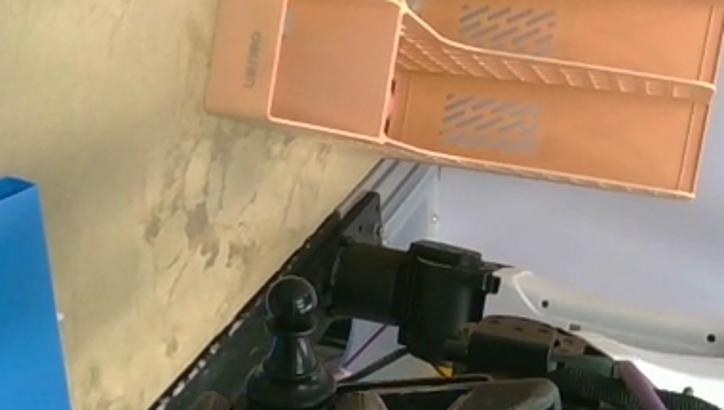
Input: Find out if pixel column 635, row 29 is farther than 30 centimetres from the camera
Write 1 for yes and 0 for no.
Output: 1
Input: Does pixel column 160, row 365 lie beyond 40 centimetres of the camera? Write 1 for yes and 0 for no.
Output: 1
Input: From the camera, how far is pixel column 339, row 279? (Unit: centimetres)
Output: 65.4 centimetres.
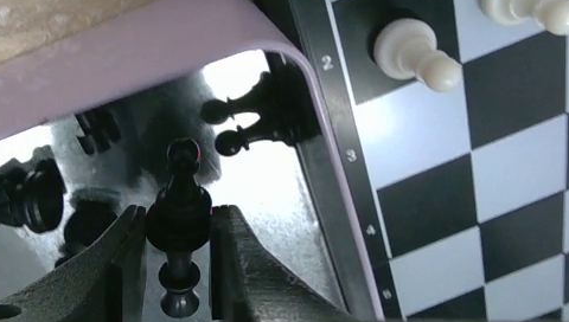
Input: Find out if pixel column 401, row 43 is farther than 8 centimetres from the camera
Write 1 for yes and 0 for no.
Output: 1
Input: Does pixel column 61, row 239 lie beyond 30 centimetres of the camera? Write 1 for yes and 0 for no.
Output: 0
Input: From the camera, how far is pixel column 90, row 4? (Unit: centimetres)
Output: 12.3 centimetres.
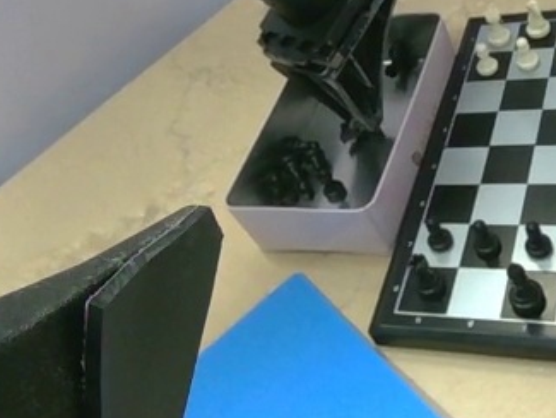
Input: Find out if pixel column 21, row 139 is farther than 50 centimetres from the camera
Write 1 for yes and 0 for no.
Output: 1
Input: Does pixel column 293, row 365 lie beyond 20 centimetres of the camera? Write 1 for yes and 0 for no.
Output: 1
Input: From the camera, how far is pixel column 271, row 201? (Unit: centimetres)
Output: 55.4 centimetres.
